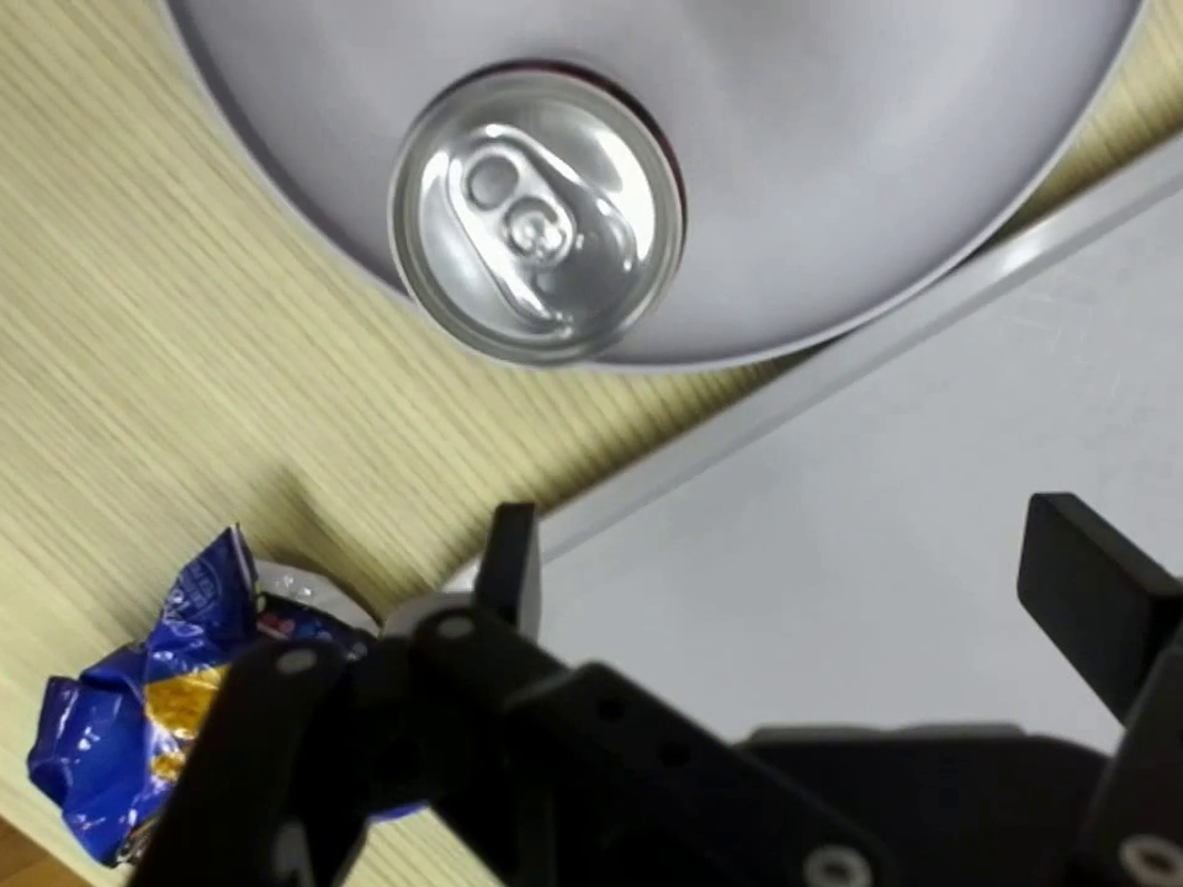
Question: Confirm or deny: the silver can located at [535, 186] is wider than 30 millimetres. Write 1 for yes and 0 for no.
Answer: 1

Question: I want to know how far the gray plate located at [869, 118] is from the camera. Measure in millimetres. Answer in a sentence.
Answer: Relative to the camera, the gray plate located at [869, 118] sits at a depth of 256 millimetres.

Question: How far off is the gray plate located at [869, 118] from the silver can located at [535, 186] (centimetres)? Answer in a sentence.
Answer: Taking depth into account, the silver can located at [535, 186] and the gray plate located at [869, 118] are 13.5 centimetres apart.

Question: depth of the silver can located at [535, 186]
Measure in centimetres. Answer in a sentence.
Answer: From the viewpoint of this photo, the silver can located at [535, 186] is 16.3 centimetres away.

